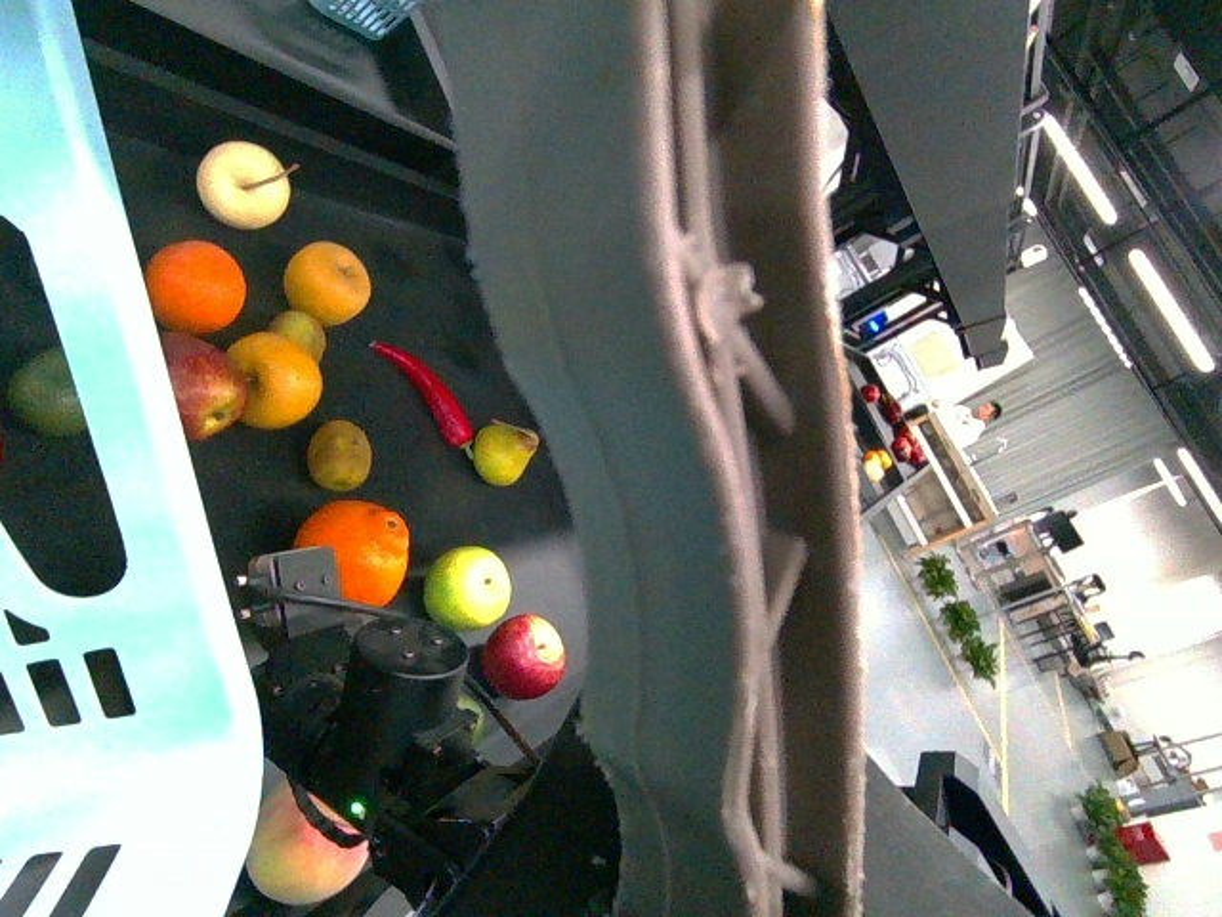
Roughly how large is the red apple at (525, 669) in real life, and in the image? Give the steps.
Physical span ≈ 8.1 cm
Edge pixels: (513, 617), (533, 699)
Span in pixels = √((533 - 513)² + (699 - 617)²) = 84 px
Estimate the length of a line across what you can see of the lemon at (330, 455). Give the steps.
Physical span ≈ 5.4 cm
Edge pixels: (308, 455), (371, 455)
Span in pixels = 371 - 308 = 63 px
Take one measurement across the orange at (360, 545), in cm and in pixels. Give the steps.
Physical span ≈ 9.0 cm
Edge pixels: (322, 507), (400, 585)
Span in pixels = √((400 - 322)² + (585 - 507)²) = 110 px
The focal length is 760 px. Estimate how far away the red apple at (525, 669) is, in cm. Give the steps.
Distance from the camera = focal length × physical span / span in pixels = 760 × 8.1 / 84 = 73.3 cm
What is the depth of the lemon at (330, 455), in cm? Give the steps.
Distance from the camera = focal length × physical span / span in pixels = 760 × 5.4 / 63 = 65.1 cm
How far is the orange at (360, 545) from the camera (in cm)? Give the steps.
Distance from the camera = focal length × physical span / span in pixels = 760 × 9.0 / 110 = 62.2 cm
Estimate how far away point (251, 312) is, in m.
0.723
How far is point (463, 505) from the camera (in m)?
0.841
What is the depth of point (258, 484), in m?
0.645
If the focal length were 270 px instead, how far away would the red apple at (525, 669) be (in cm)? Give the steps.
Distance from the camera = focal length × physical span / span in pixels = 270 × 8.1 / 84 = 26.0 cm
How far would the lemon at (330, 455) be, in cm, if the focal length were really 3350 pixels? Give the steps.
Distance from the camera = focal length × physical span / span in pixels = 3350 × 5.4 / 63 = 287.1 cm
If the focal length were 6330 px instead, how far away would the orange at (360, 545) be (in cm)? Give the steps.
Distance from the camera = focal length × physical span / span in pixels = 6330 × 9.0 / 110 = 517.9 cm
